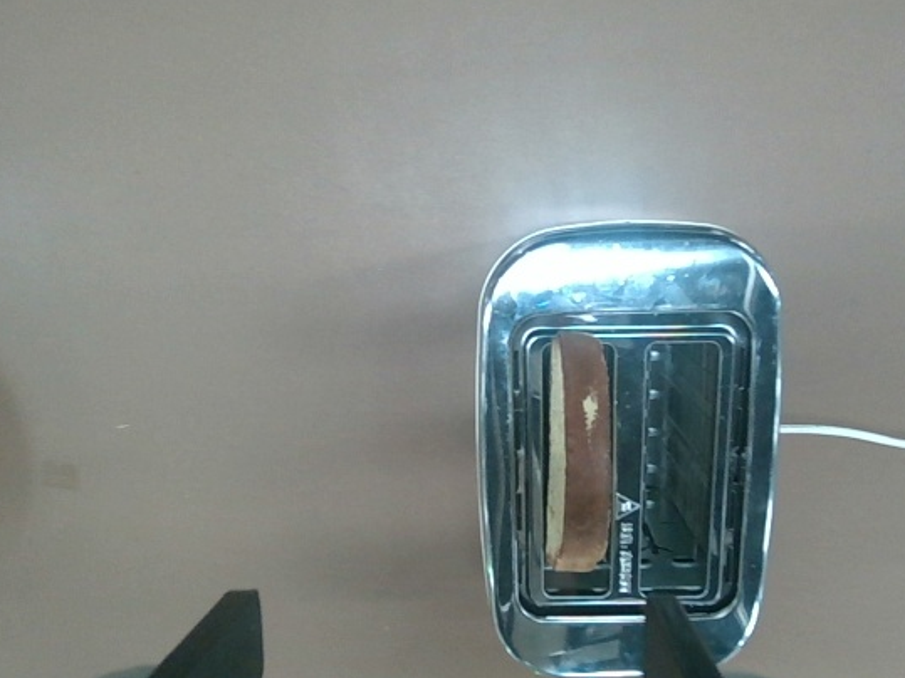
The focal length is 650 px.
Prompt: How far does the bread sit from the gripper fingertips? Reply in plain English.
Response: It's 118 mm.

